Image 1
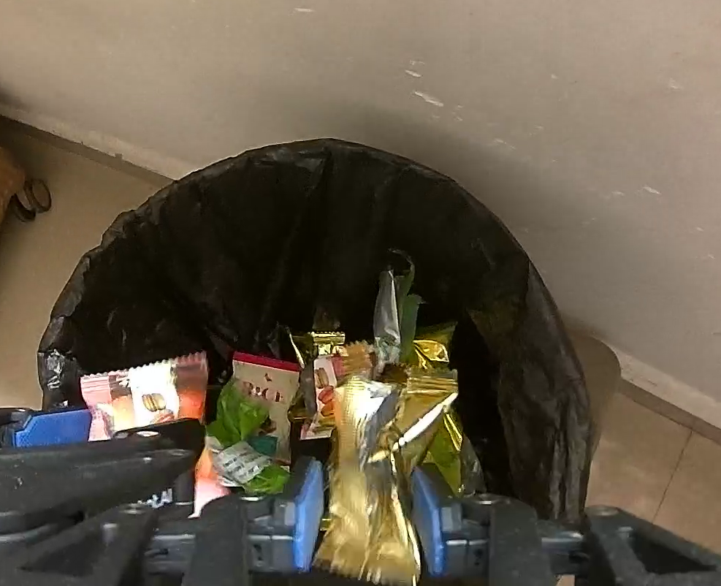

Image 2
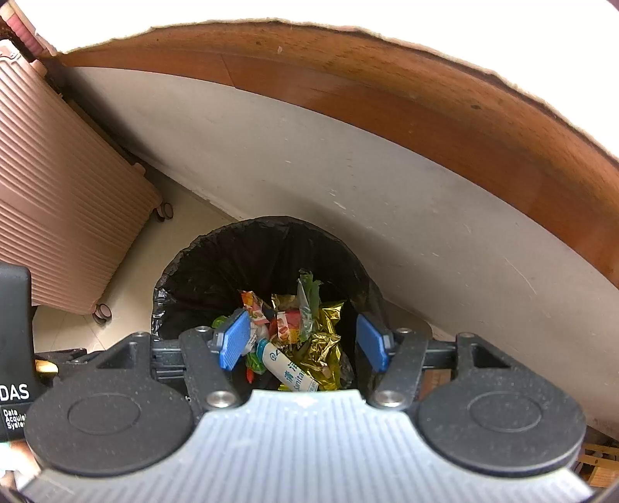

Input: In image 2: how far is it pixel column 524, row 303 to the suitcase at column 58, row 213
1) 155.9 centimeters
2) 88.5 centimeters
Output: 2
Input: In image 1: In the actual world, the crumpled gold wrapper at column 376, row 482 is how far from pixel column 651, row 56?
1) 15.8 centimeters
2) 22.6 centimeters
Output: 1
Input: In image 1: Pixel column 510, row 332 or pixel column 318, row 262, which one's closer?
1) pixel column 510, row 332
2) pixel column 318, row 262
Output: 1
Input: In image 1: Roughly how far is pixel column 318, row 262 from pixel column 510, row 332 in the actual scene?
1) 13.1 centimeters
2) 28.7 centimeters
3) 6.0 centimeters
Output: 1
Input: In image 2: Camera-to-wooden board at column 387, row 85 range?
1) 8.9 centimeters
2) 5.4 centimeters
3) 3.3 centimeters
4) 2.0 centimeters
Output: 1
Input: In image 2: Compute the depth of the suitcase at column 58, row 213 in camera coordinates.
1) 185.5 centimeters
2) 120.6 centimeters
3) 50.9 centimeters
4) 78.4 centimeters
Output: 3
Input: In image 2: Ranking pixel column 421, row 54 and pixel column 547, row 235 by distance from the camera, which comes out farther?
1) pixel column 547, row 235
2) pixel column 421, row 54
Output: 1
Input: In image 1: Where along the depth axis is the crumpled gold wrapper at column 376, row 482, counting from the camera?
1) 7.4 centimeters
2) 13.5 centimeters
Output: 2
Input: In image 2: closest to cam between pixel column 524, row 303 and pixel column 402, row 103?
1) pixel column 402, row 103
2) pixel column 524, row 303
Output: 1
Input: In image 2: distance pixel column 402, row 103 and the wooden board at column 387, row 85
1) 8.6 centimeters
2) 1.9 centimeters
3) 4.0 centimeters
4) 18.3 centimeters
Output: 2
